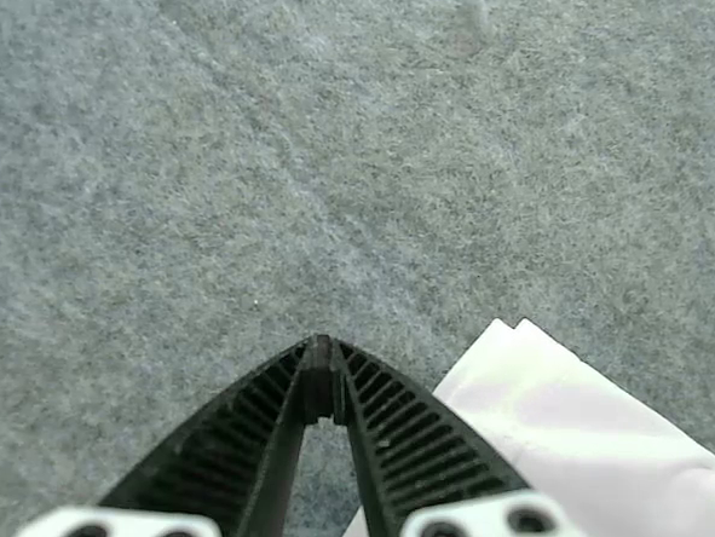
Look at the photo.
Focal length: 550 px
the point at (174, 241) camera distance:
15.8 centimetres
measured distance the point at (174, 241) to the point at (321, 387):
6.7 centimetres
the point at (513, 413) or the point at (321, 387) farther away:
the point at (513, 413)
